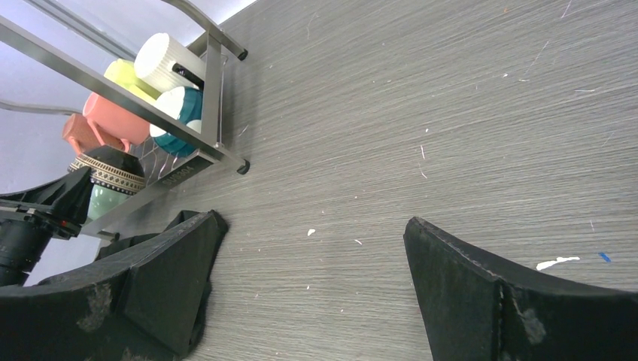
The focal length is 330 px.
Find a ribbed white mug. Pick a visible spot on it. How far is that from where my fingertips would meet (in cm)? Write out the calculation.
Where the fingertips would meet: pixel (308, 224), depth ≈ 14.9 cm
Ribbed white mug: pixel (162, 52), depth ≈ 50.0 cm
Ahead = object depth - fingertip depth = 50.0 - 14.9 = 35.1 cm
Right of the fingertips ≈ -23.3 cm
Down from the fingertips ≈ -22.3 cm
Total distance = sqrt(ahead^2 + right^2 + down^2) = sqrt(35.1^2 + (-23.3)^2 + (-22.3)^2) = 47.7 cm
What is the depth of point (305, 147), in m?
0.438
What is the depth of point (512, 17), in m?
0.328
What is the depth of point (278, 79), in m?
0.532
